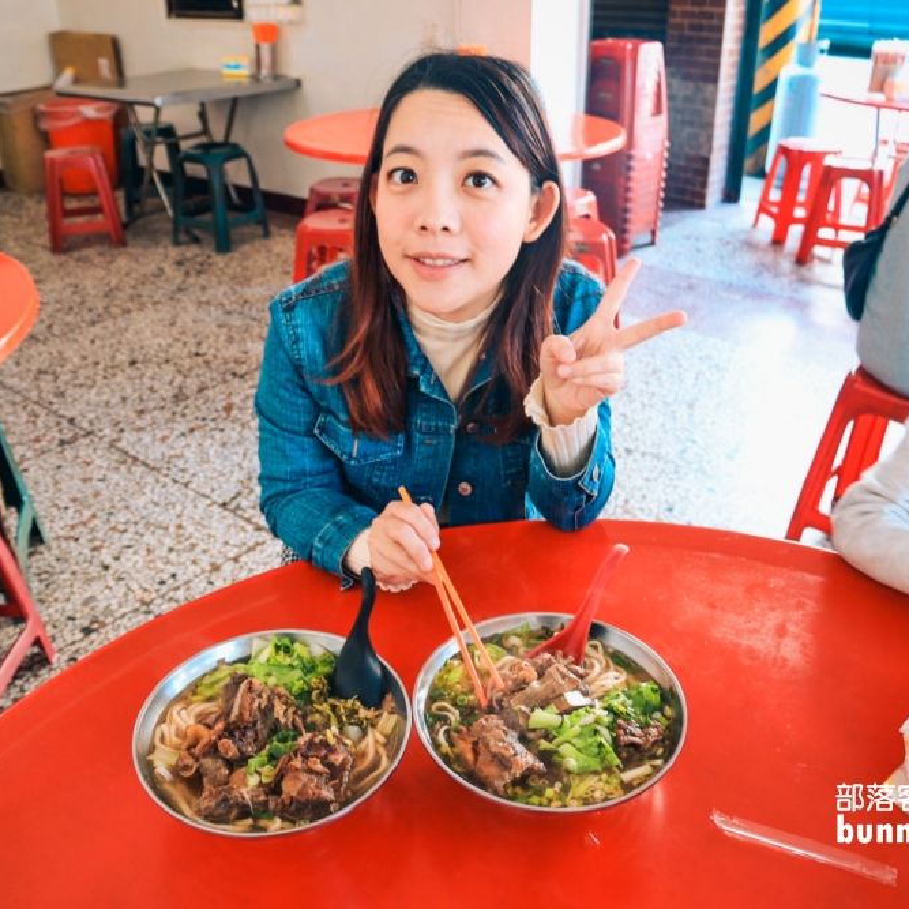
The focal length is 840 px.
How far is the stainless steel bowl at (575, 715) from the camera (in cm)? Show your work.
Endpoints: (415, 711), (686, 711)
Actual size ≈ 28.3 cm
Size in pixels = 686 - 415 = 271 px
Distance from the camera = focal length * actual size / size in pixels = 840 * 28.3 / 271 = 87.7 cm
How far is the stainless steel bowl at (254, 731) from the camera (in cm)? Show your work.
Endpoints: (133, 730), (411, 728)
Actual size ≈ 27.7 cm
Size in pixels = sqrt((411 - 133)^2 + (730 - 728)^2) = 278 px
Distance from the camera = focal length * actual size / size in pixels = 840 * 27.7 / 278 = 83.7 cm
